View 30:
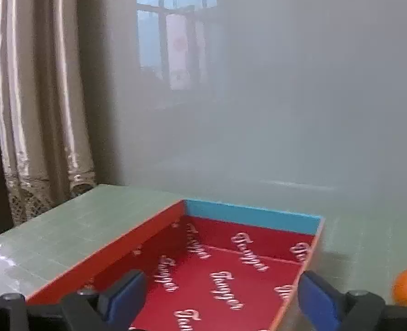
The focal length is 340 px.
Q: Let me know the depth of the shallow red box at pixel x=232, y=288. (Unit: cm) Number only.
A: 30.6
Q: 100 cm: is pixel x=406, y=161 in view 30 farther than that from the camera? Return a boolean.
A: false
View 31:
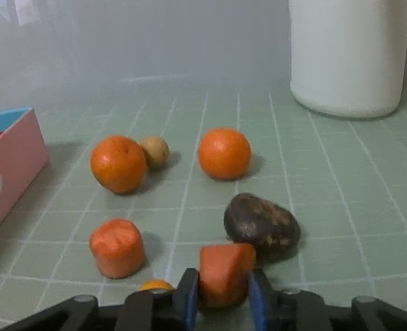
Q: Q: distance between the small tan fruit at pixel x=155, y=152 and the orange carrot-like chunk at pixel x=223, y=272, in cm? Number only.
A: 14.9
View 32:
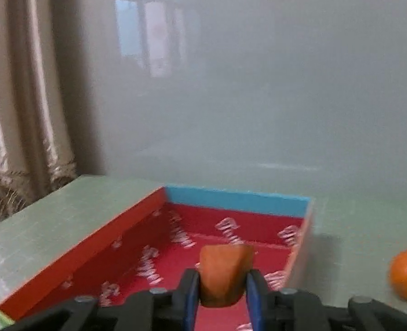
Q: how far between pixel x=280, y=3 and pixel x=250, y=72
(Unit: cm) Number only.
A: 11.4
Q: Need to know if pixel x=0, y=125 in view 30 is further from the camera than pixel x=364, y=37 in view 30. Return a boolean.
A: true
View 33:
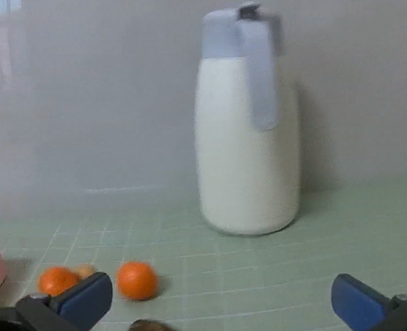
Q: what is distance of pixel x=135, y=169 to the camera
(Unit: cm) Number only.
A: 51.1
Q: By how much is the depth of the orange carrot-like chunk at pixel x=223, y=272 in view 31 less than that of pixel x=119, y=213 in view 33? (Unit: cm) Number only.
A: 35.4
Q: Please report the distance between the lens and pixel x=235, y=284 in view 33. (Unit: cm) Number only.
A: 32.0
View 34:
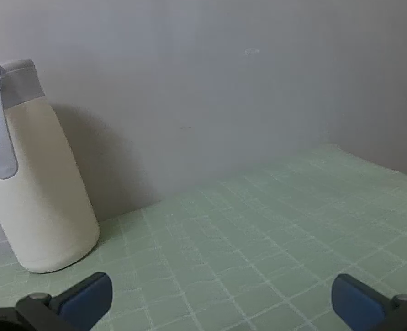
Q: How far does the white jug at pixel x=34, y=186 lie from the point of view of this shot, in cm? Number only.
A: 35.8
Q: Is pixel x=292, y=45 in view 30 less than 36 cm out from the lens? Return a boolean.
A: false
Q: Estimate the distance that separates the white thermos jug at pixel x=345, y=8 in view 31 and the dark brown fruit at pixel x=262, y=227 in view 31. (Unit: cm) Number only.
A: 22.0
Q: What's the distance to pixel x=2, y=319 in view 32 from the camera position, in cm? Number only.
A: 17.5
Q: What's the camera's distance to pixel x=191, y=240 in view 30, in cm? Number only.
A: 39.7
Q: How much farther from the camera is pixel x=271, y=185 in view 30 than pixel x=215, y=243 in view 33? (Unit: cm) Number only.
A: 15.1
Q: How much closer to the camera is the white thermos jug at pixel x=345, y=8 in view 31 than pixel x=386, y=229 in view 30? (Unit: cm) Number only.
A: 12.3
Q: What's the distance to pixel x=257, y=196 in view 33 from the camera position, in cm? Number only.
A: 38.2
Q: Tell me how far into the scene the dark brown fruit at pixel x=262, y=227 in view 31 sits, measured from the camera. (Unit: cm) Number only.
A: 16.7
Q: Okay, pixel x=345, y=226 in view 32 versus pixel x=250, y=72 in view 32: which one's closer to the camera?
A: pixel x=345, y=226 in view 32
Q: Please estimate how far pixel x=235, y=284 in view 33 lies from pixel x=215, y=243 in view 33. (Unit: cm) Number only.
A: 8.1
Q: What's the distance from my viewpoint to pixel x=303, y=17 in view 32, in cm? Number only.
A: 43.3
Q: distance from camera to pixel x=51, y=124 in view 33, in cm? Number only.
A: 49.0
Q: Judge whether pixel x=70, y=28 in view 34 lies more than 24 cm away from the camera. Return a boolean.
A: true
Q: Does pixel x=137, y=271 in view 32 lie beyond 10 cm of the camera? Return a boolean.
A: true
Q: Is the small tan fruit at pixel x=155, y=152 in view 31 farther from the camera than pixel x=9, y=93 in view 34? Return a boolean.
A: false
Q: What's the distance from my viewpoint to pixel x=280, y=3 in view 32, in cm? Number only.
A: 44.2
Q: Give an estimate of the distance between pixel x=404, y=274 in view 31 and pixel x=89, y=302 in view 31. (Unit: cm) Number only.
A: 15.8
